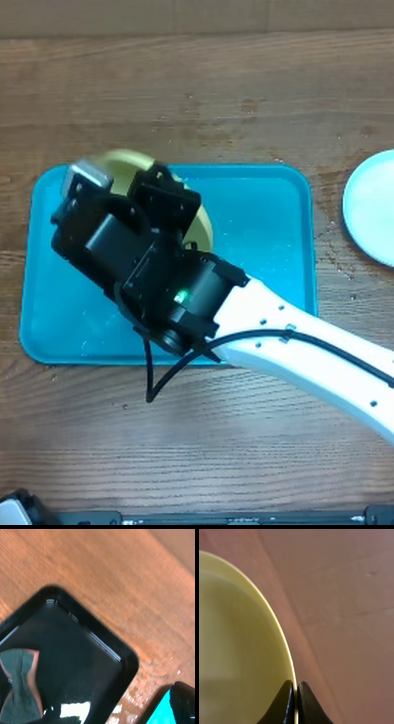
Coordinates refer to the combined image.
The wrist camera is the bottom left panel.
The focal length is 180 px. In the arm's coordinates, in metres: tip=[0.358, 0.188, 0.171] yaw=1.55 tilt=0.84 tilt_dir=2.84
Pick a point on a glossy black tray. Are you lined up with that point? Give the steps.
Glossy black tray: at (80, 664)
Spot straight below the gripper: (49, 688)
Offset right in the image ≈ 0.044 m
Offset up in the image ≈ 0.037 m
Image right, in the arm's axes = (cos(yaw), sin(yaw)) = (cos(1.55), sin(1.55)) = (0.021, 1.000)
Image up, in the arm's axes = (-sin(yaw), cos(yaw)) = (-1.000, 0.021)
Move = offset right · image right + offset up · image up = 0.044 · (0.021, 1.000) + 0.037 · (-1.000, 0.021) = (-0.036, 0.045) m
Goal = tip + move = (0.358, 0.188) + (-0.036, 0.045) = (0.322, 0.233) m
Distance to move = √((-0.036)² + 0.045²) = 0.058 m
Lined up (within 0.02 m)? 0.058 ≥ 0.02, so no
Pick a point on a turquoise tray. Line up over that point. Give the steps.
Turquoise tray: at (158, 710)
Spot straight below the gripper: (49, 688)
Offset right in the image ≈ 0.178 m
Offset up in the image ≈ -0.032 m
Image right, in the arm's axes = (cos(yaw), sin(yaw)) = (cos(1.55), sin(1.55)) = (0.021, 1.000)
Image up, in the arm's axes = (-sin(yaw), cos(yaw)) = (-1.000, 0.021)
Move = offset right · image right + offset up · image up = 0.178 · (0.021, 1.000) + (-0.032) · (-1.000, 0.021) = (0.036, 0.177) m
Goal = tip + move = (0.358, 0.188) + (0.036, 0.177) = (0.394, 0.365) m
Distance to move = √(0.036² + 0.177²) = 0.181 m
Lined up already (within 0.02 m)? 0.181 ≥ 0.02, so no
